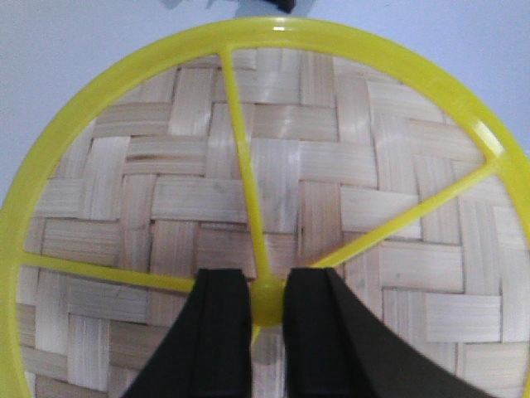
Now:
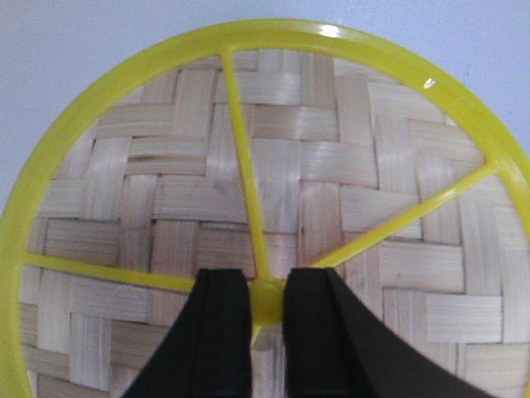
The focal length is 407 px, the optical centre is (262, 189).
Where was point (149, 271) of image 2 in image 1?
moved
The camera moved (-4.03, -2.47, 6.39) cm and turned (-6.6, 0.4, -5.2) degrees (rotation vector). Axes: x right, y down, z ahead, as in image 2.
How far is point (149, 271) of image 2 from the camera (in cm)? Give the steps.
Match in image 1: it moved, so can't triangulate
Estimated depth ≈ 14.0 cm
